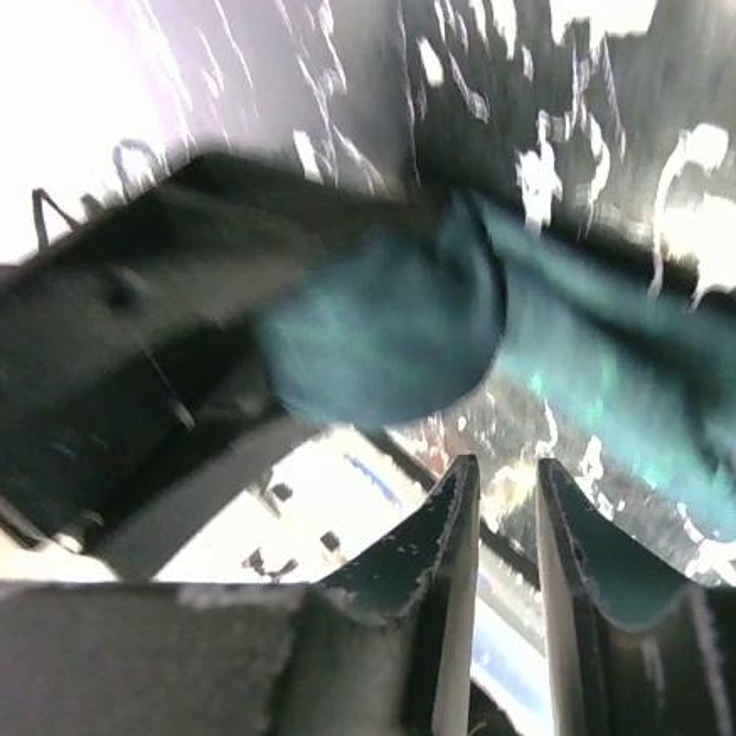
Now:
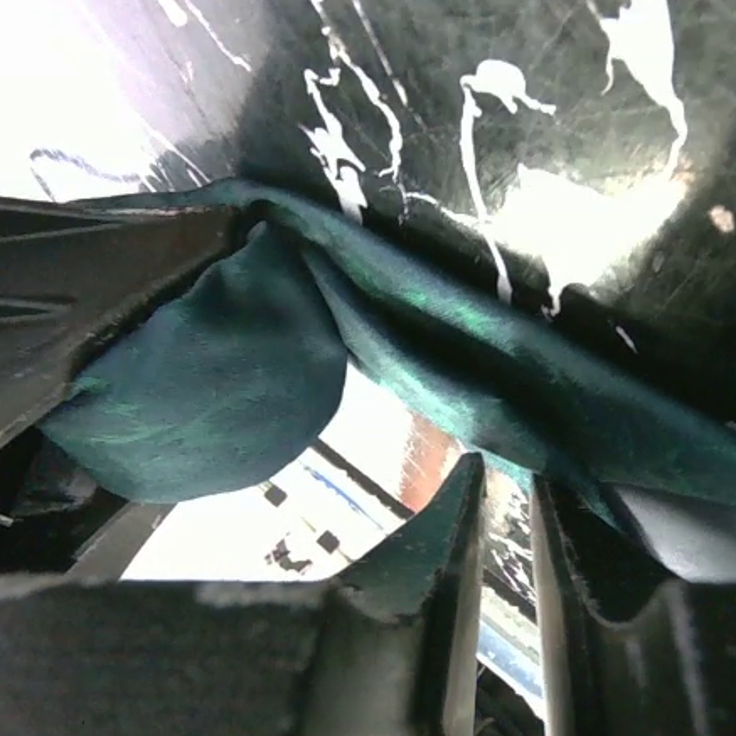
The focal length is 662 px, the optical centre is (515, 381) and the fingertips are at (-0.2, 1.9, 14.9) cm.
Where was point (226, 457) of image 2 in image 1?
[382, 384]
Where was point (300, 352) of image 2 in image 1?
[464, 323]
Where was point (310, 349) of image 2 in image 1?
[472, 318]
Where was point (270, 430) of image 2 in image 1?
[422, 371]
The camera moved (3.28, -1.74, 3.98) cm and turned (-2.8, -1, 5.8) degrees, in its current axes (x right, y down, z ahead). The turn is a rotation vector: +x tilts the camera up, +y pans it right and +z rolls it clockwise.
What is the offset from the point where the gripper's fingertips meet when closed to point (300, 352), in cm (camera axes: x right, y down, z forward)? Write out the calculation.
In image 1: (464, 323)
Lens distortion: small
With the camera's turn undone = (464, 323) rotated by (2.8, 1, -5.8) degrees = (468, 295)
Shift in x = 468 - 300 = 168 px
Pixels from centre = 468 - 515 = -47 px
Depth = (focal length × move right - pixels from centre × move ahead) / shift = (662 × 3.28 - (-47) × 3.98) / 168 = (2171.36 - (-187.06)) / 168 = 2358.42 / 168 = 14.0 cm
Right of the camera = (x - centre x) × depth / focal length = (300 - 515) × 14.0 / 662 = -4.5 cm
Down from the camera = (y - centre y) × depth / focal length = (352 - 381) × 14.0 / 662 = -0.6 cm
Offset = (right, down, depth) - fingertips = (-4.5, -0.6, 14.0) - (-0.2, 1.9, 14.9) = (-4.3, -2.5, -0.9) cm
Would closing now pinch that exact spot? no
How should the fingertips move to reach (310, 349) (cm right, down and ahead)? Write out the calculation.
In image 1: (472, 318)
Lens distortion: small
With the camera's turn undone = (472, 318) rotated by (2.8, 1, -5.8) degrees = (476, 289)
Shift in x = 476 - 310 = 166 px
Pixels from centre = 476 - 515 = -39 px
Depth = (focal length × move right - pixels from centre × move ahead) / shift = (662 × 3.28 - (-39) × 3.98) / 166 = (2171.36 - (-155.22)) / 166 = 2326.58 / 166 = 14.0 cm
Right of the camera = (x - centre x) × depth / focal length = (310 - 515) × 14.0 / 662 = -4.3 cm
Down from the camera = (y - centre y) × depth / focal length = (349 - 381) × 14.0 / 662 = -0.7 cm
Offset = (right, down, depth) - fingertips = (-4.3, -0.7, 14.0) - (-0.2, 1.9, 14.9) = (-4.1, -2.6, -0.9) cm
Would closing now pinch that exact spot? no
